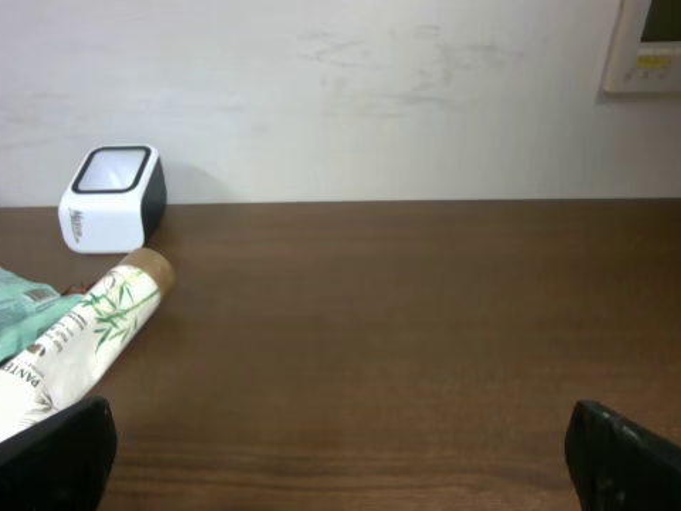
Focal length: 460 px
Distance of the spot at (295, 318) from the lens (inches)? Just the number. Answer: 15.9
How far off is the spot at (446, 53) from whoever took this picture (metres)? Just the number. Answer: 0.544
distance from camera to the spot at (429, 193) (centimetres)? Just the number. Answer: 63.1
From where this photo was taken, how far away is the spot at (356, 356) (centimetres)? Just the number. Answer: 36.1
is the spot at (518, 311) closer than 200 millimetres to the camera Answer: No
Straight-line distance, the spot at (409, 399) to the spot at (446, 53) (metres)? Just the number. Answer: 0.413
